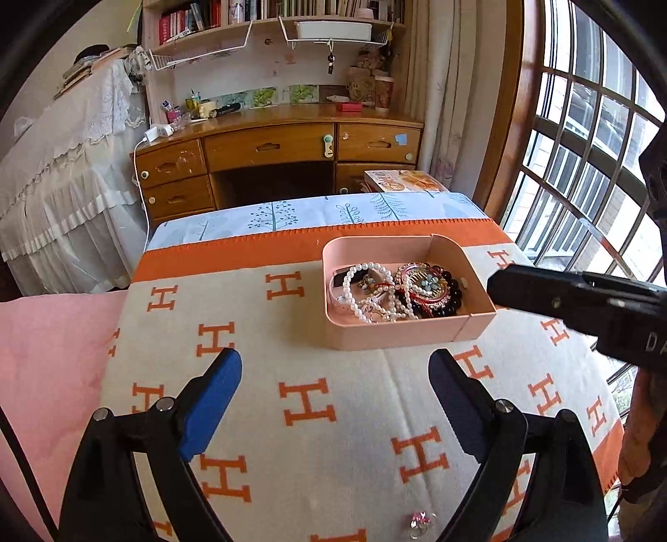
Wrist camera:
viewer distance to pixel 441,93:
69.2 centimetres.
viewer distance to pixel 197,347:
24.9 centimetres.
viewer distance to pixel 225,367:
9.7 centimetres.
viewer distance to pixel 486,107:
60.6 centimetres.
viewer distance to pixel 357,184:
97.8 centimetres.
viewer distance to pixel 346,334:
23.0 centimetres.
